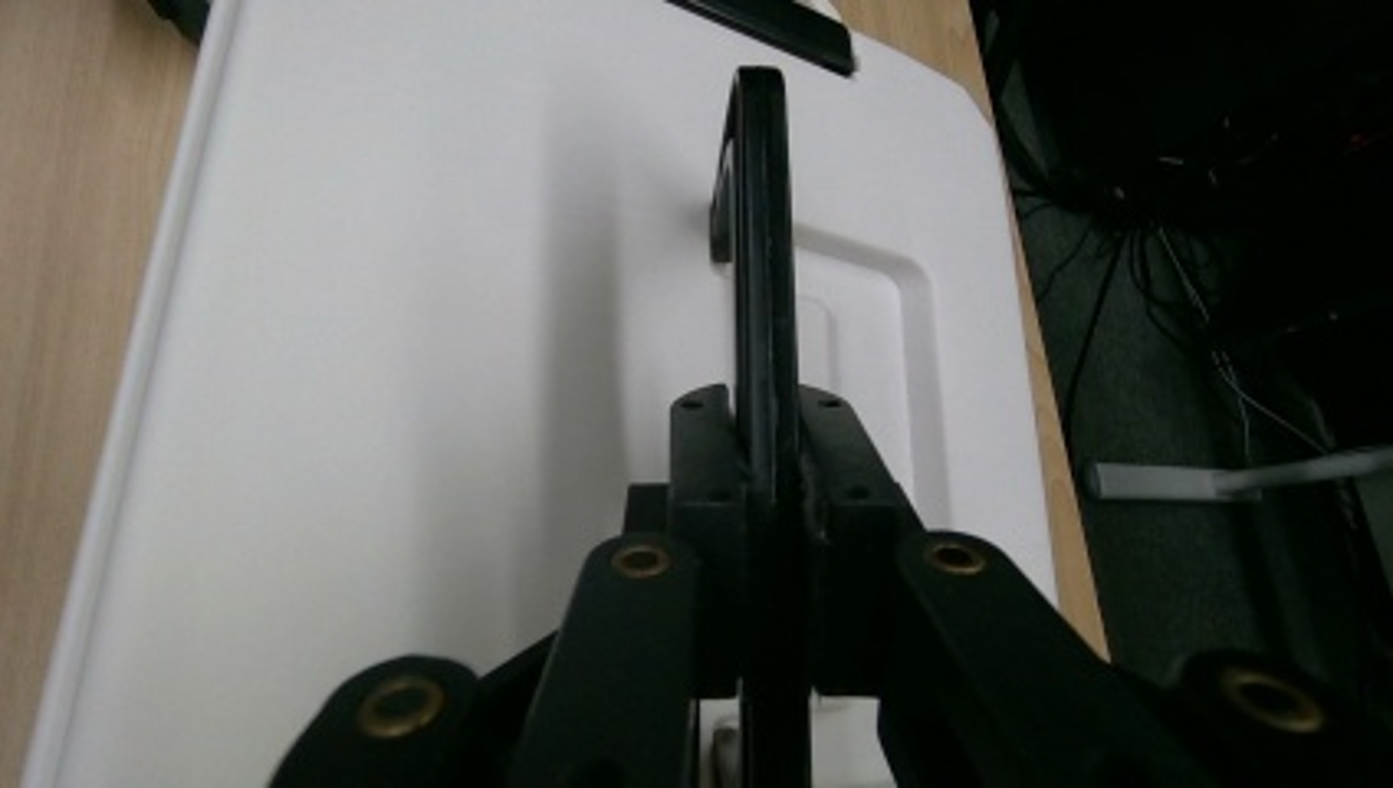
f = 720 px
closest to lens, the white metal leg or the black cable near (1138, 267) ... The white metal leg.
